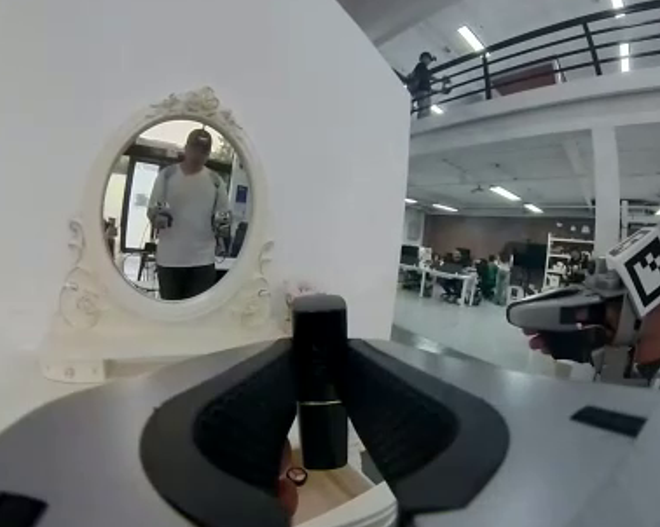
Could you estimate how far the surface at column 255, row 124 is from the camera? 771 mm from the camera.
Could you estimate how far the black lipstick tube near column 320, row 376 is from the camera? 112 mm from the camera.
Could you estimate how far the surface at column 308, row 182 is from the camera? 941 mm from the camera.
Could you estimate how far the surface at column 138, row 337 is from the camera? 681 mm from the camera.
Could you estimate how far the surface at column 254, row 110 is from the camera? 756 mm from the camera.
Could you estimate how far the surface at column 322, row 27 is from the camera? 844 mm from the camera.
